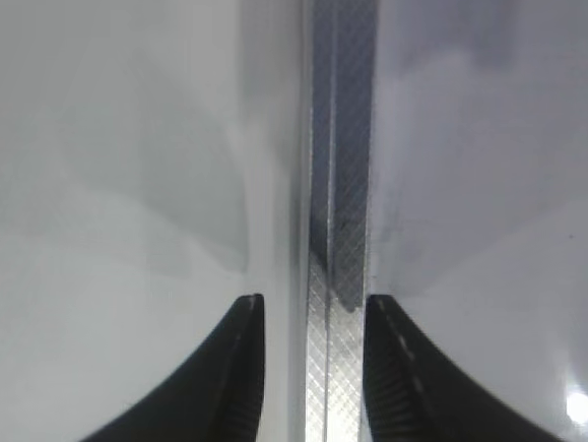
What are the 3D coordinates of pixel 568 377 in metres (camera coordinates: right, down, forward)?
(0.081, 0.046, 0.148)

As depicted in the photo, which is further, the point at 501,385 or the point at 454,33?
the point at 501,385

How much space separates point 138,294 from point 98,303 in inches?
0.43

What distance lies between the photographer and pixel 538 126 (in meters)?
0.13

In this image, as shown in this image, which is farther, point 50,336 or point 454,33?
point 50,336

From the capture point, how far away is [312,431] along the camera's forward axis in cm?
14.2

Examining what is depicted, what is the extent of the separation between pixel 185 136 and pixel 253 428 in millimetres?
72

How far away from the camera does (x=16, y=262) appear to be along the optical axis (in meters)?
0.13

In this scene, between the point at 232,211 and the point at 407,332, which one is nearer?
the point at 407,332

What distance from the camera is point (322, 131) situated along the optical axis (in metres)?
0.12

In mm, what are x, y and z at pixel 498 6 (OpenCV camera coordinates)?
(50, -53, 121)

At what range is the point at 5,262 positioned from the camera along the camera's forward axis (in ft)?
0.44

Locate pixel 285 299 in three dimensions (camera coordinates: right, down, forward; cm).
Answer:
(-0.2, 2.3, 14.6)

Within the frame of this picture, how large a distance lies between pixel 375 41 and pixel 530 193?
0.06 metres

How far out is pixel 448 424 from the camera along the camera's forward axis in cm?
7.0

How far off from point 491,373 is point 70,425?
0.396 ft

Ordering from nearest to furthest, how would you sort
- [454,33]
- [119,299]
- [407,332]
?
[407,332] < [454,33] < [119,299]

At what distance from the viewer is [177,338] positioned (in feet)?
0.47

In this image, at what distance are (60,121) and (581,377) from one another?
16.1 centimetres

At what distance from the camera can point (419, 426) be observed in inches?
2.78

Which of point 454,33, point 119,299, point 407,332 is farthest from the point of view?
point 119,299

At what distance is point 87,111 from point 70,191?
21 millimetres

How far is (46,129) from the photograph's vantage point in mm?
126
